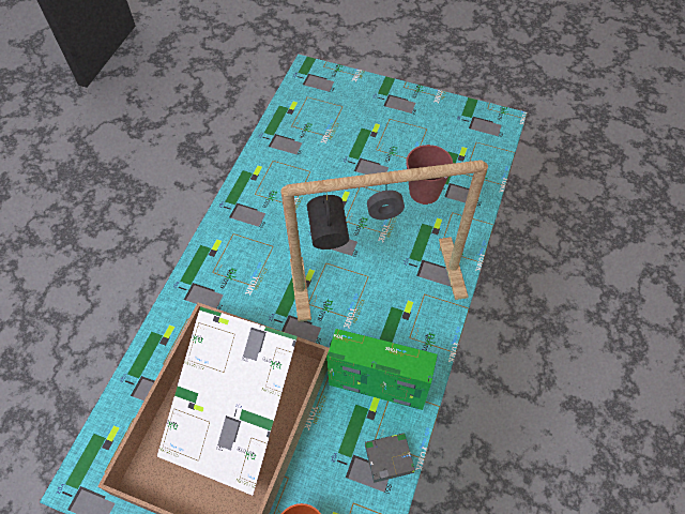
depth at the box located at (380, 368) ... 1.19m.
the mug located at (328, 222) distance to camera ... 1.18m.
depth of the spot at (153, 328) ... 1.41m.
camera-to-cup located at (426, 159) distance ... 1.23m.
